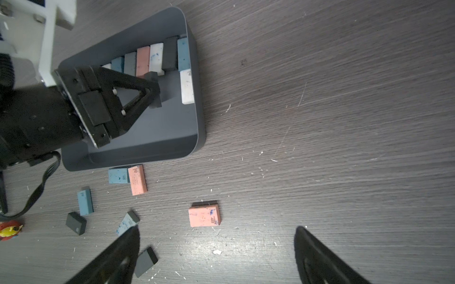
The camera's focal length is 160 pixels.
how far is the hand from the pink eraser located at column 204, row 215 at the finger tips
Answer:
14.1 cm
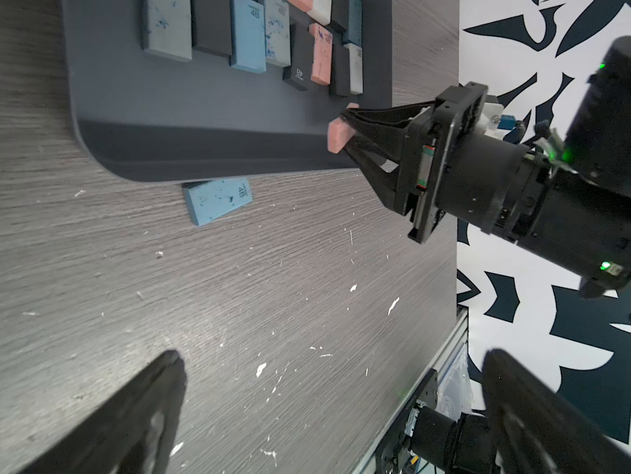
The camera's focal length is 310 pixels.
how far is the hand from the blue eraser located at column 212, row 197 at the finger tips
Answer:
14.6 cm
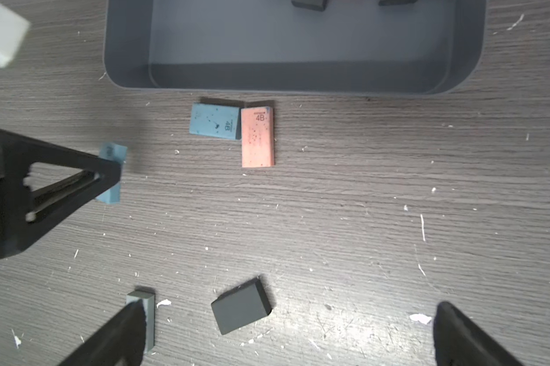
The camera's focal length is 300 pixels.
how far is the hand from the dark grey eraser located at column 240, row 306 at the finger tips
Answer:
15.4 cm
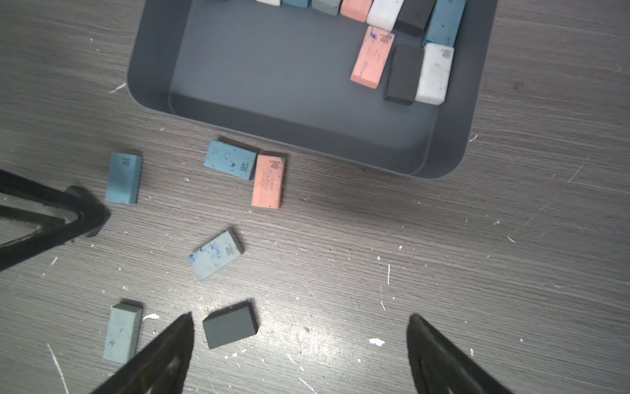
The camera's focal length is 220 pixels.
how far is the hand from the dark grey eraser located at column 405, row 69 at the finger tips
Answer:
20.4 cm
